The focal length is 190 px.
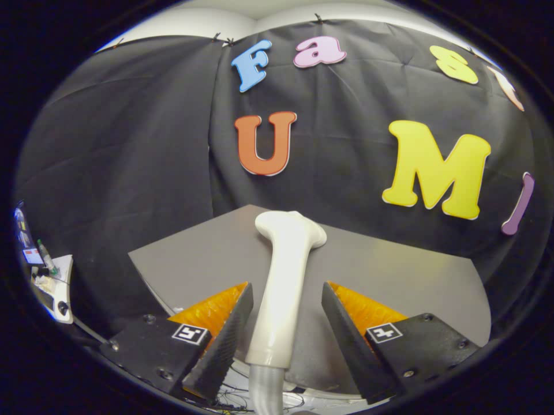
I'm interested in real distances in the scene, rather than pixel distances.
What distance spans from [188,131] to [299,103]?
18.86 inches

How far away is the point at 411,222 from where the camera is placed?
0.483 m

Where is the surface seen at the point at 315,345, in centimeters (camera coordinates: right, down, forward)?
(3.0, 13.3, 11.0)

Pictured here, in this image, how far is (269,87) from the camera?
0.559m

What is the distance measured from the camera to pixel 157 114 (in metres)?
0.545

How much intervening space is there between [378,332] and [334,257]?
0.626 feet

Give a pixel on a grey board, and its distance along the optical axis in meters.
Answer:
(413,277), 0.183 meters

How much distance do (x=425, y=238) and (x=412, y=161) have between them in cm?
30.1

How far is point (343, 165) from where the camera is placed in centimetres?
54.1

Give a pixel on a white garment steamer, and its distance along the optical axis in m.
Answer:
(285,277), 0.164 m

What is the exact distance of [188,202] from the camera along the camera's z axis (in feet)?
2.531

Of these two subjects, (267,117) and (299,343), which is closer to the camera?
(299,343)

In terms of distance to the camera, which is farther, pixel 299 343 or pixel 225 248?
pixel 225 248

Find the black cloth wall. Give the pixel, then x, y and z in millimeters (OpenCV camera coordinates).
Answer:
(148, 161), at (-524, -211, 591)

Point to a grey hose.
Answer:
[266, 392]

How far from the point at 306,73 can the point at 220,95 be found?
40.4 centimetres

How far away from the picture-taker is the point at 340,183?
56.8 cm

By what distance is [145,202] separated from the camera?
62.3 cm

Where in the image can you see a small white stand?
[57, 282]

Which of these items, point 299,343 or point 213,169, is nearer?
point 299,343

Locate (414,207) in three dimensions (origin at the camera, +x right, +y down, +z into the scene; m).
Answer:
(0.427, -0.003, 0.463)

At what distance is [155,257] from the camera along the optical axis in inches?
8.59
